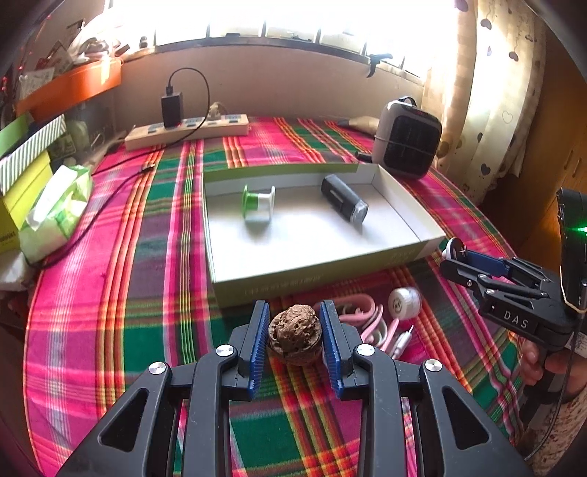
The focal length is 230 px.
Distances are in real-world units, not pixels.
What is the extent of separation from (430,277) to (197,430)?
24.7 cm

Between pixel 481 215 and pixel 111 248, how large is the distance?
0.613 metres

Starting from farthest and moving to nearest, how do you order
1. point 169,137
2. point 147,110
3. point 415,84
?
1. point 415,84
2. point 147,110
3. point 169,137

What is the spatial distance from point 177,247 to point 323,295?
0.141m

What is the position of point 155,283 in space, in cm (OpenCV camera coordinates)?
(-11.7, 2.8, 16.6)

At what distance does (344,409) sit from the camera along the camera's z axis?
12.4 centimetres

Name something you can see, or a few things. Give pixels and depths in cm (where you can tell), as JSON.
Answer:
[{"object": "tissue pack", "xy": [55, 209]}, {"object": "brown walnut", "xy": [294, 339], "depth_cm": 9.6}, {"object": "shallow green-and-white box", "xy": [316, 273], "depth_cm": 16.6}]

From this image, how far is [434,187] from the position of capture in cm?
37.5

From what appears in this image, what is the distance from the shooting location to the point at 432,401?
46 millimetres

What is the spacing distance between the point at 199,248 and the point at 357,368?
0.568 ft

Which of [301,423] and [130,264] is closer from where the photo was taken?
[301,423]

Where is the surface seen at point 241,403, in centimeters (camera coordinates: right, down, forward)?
(-3.4, 10.0, 11.9)

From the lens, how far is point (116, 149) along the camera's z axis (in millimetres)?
330

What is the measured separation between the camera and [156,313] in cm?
14.9

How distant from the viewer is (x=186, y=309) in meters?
0.157

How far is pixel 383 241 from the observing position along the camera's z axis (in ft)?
0.779

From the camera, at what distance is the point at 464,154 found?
641 mm
